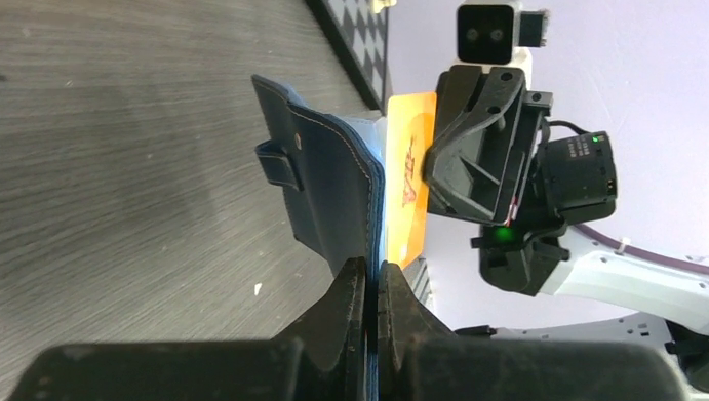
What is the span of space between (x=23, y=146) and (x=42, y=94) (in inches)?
1.03

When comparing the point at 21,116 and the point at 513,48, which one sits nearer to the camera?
the point at 21,116

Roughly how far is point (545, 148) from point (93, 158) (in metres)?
0.308

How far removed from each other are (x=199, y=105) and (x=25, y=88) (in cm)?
11.2

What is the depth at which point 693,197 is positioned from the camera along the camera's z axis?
0.707m

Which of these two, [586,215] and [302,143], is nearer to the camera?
[302,143]

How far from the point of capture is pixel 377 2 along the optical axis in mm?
632

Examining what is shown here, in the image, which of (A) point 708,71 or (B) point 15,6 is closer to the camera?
(B) point 15,6

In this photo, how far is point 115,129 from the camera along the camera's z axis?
0.236m

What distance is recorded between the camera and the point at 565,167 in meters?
0.342

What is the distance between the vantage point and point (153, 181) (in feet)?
0.838

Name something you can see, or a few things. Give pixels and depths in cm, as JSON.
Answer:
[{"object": "thin tan-gold credit card", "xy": [410, 192], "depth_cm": 20.4}]

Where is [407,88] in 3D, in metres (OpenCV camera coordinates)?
(0.097, -0.201, 0.799)

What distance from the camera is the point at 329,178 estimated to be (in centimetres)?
15.8

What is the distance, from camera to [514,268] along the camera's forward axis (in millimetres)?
385

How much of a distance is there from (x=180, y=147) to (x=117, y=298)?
0.324 feet

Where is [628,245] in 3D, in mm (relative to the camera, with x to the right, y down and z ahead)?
(261, 43, 405)

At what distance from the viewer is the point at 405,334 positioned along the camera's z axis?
81 mm
